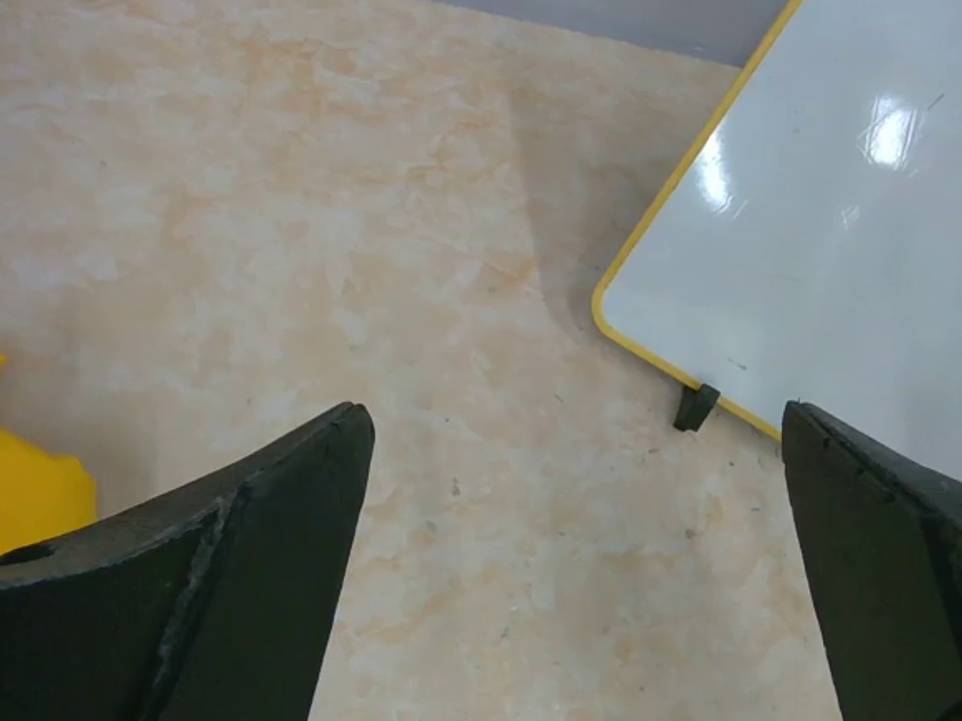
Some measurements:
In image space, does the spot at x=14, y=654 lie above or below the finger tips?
The spot at x=14, y=654 appears below the finger tips in the frame.
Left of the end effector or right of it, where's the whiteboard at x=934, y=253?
Right, that's it.
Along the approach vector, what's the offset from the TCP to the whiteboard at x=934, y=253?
I'd say 235 millimetres.
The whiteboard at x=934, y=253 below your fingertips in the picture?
No.
